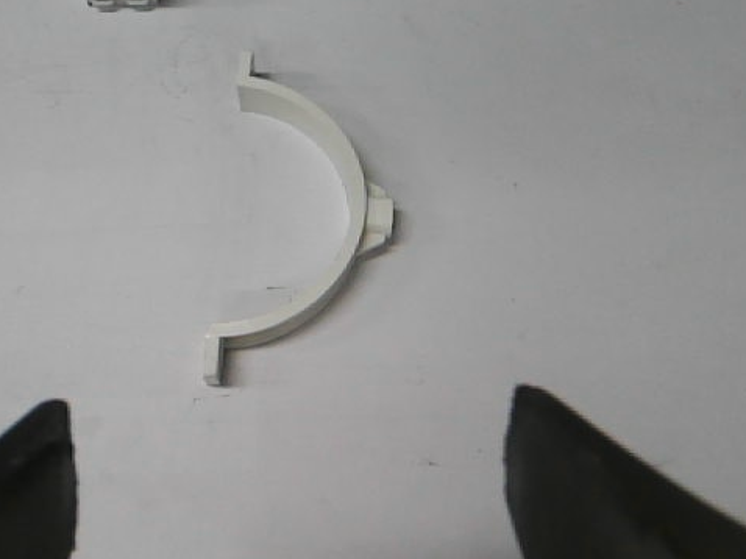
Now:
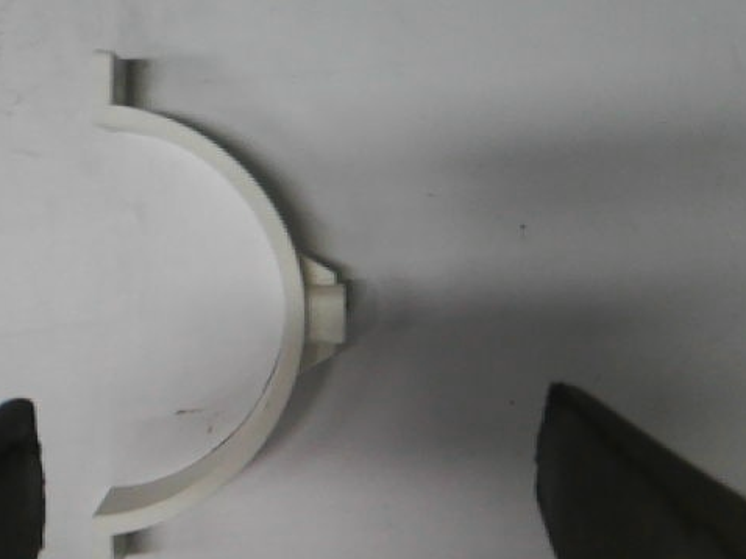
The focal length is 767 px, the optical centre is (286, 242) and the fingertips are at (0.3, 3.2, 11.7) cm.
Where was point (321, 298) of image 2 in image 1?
[378, 202]
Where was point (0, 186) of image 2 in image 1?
[164, 137]
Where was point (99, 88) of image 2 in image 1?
[242, 68]
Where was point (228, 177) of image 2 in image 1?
[317, 139]
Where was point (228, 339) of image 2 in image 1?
[307, 241]
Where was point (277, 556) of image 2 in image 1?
[331, 399]
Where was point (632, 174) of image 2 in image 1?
[590, 158]
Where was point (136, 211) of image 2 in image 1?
[251, 157]
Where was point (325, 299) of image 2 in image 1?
[381, 203]
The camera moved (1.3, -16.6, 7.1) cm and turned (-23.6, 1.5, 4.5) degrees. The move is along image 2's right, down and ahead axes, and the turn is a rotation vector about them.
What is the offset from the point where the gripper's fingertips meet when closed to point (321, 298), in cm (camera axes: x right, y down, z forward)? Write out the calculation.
Same point in image 1: (378, 202)
Lens distortion: small
Corrected for the turn = (378, 202) rotated by (23.6, -1.5, -4.5) degrees = (350, -148)
Disparity in y = -148 − 298 = -446 px
Pixels from centre = -148 − 242 = -390 px
Depth = (focal length × move down − pixels from centre × move ahead) ÷ disparity = (767 × (-16.6) − (-390) × 7.1) ÷ (-446) = (-12732.2 − (-2769)) ÷ (-446) = -9963.2 ÷ (-446) = 22.3 cm
Right of the camera = (x − centre x) × depth ÷ focal length = (321 − 286) × 22.3 ÷ 767 = 1.0 cm
Down from the camera = (y − centre y) × depth ÷ focal length = (298 − 242) × 22.3 ÷ 767 = 1.6 cm
Offset = (right, down, depth) − fingertips = (1.0, 1.6, 22.3) − (0.3, 3.2, 11.7) = (0.7, -1.6, 10.6) cm
If I closed now, would that point be between the fingertips? no
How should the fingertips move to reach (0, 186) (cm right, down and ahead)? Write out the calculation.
Same point in image 1: (164, 137)
Lens distortion: small
Corrected for the turn = (164, 137) rotated by (23.6, -1.5, -4.5) degrees = (99, -214)
Disparity in y = -214 − 186 = -400 px
Pixels from centre = -214 − 242 = -456 px
Depth = (focal length × move down − pixels from centre × move ahead) ÷ disparity = (767 × (-16.6) − (-456) × 7.1) ÷ (-400) = (-12732.2 − (-3237.6)) ÷ (-400) = -9494.6 ÷ (-400) = 23.7 cm
Right of the camera = (x − centre x) × depth ÷ focal length = (0 − 286) × 23.7 ÷ 767 = -8.8 cm
Down from the camera = (y − centre y) × depth ÷ focal length = (186 − 242) × 23.7 ÷ 767 = -1.7 cm
Offset = (right, down, depth) − fingertips = (-8.8, -1.7, 23.7) − (0.3, 3.2, 11.7) = (-9.1, -4.9, 12.0) cm
If I closed now, would that point be between the fingertips? no
